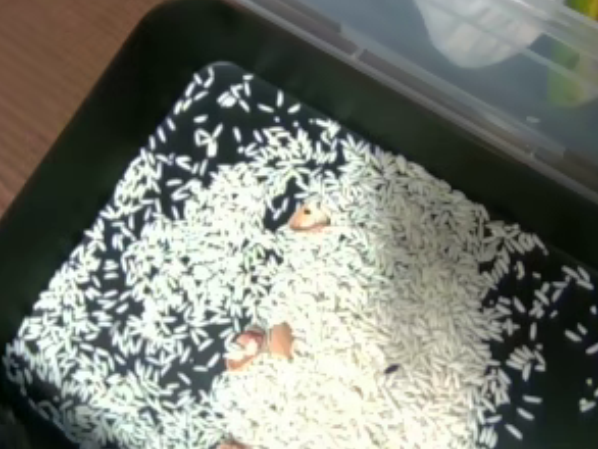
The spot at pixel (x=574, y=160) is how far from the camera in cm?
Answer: From the lens, the spot at pixel (x=574, y=160) is about 25.2 cm away.
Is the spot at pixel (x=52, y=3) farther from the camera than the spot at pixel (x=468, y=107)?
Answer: yep
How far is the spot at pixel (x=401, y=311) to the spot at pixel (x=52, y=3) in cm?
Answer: Going straight from the spot at pixel (x=401, y=311) to the spot at pixel (x=52, y=3) covers 21.7 cm.
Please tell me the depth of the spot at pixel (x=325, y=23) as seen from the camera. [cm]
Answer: The distance from the camera to the spot at pixel (x=325, y=23) comes out to 28.0 cm.
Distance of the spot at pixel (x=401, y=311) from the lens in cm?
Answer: The spot at pixel (x=401, y=311) sits 25.5 cm from the camera.
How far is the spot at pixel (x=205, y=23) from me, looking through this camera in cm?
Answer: The depth of the spot at pixel (x=205, y=23) is 26.7 cm.
